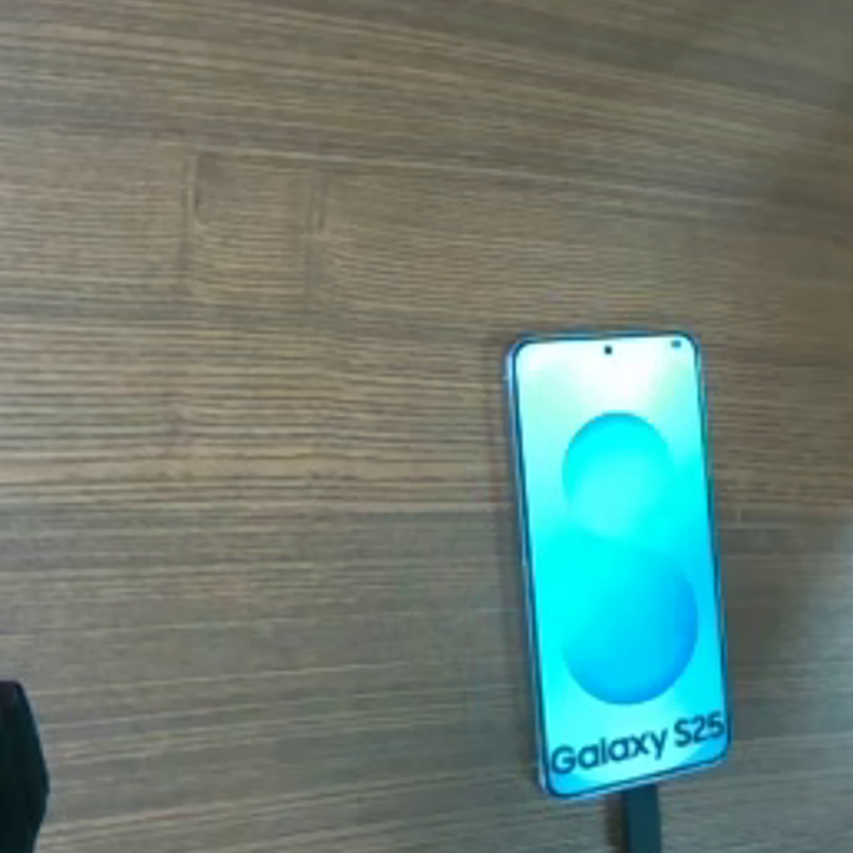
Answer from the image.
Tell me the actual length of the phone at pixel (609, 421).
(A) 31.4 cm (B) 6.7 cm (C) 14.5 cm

C

